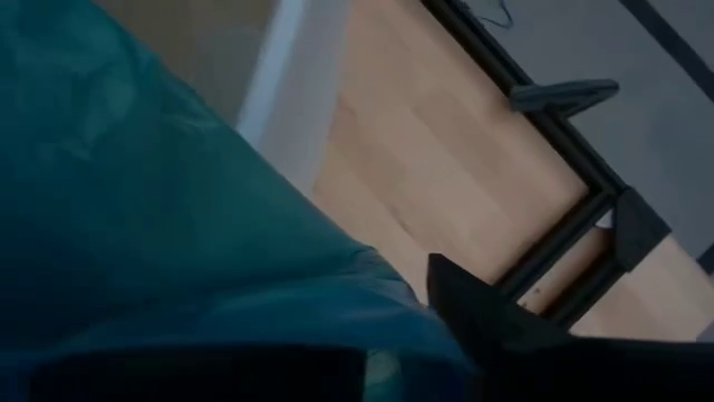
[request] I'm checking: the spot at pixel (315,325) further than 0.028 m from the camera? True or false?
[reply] True.
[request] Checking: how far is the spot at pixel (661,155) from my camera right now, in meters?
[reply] 1.181 m.
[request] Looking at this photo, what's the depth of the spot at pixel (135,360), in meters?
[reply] 0.033 m.
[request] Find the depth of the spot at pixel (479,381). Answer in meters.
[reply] 0.063 m.
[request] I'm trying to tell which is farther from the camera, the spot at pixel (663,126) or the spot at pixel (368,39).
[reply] The spot at pixel (663,126).
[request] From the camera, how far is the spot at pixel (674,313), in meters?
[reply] 0.359 m.
